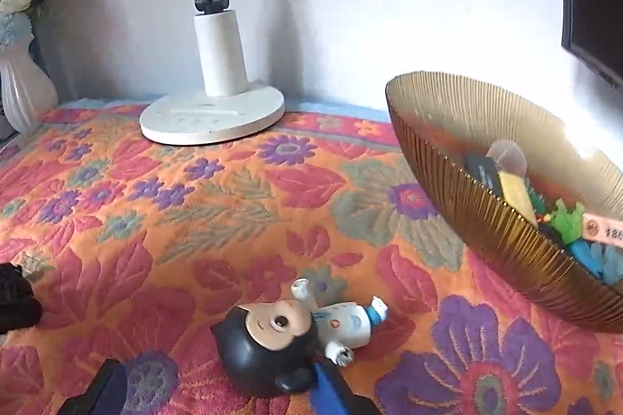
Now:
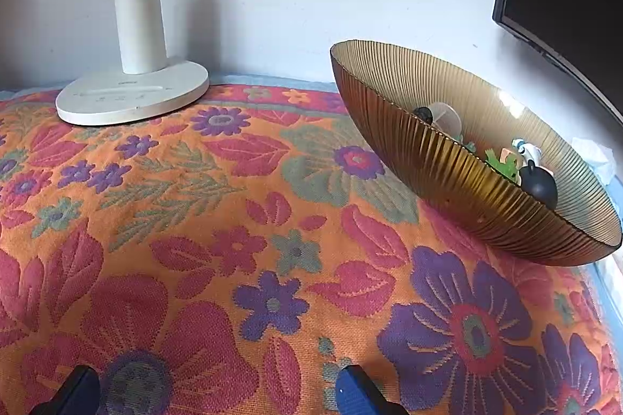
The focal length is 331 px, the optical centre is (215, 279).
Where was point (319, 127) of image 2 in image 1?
[382, 162]
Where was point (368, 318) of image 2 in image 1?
[373, 360]
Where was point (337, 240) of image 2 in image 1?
[366, 280]
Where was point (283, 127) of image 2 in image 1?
[345, 160]
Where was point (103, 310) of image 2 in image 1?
[139, 313]
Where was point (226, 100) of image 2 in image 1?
[298, 129]
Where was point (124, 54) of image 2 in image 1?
[205, 76]
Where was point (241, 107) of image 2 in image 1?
[310, 137]
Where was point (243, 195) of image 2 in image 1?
[287, 226]
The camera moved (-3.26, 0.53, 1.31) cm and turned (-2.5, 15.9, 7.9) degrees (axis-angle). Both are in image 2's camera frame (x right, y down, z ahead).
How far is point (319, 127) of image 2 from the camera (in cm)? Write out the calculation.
Match in image 1: (382, 162)
Lens distortion: too large to triangulate
Depth ≈ 24.4 cm
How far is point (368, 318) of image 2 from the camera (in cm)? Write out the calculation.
Match in image 1: (373, 360)
Lens distortion: too large to triangulate
Depth ≈ 13.5 cm
